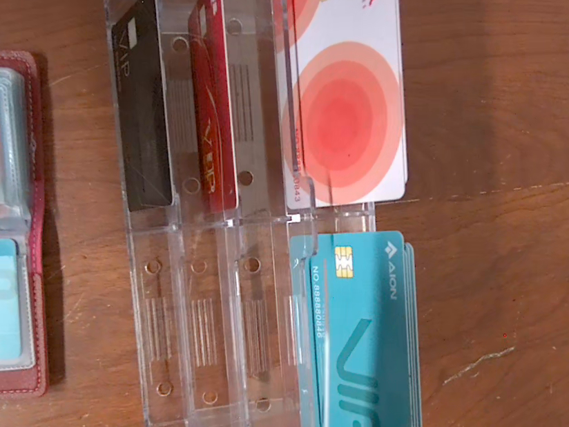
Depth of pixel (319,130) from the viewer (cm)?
18.5 cm.
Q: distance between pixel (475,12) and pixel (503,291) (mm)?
160 mm.
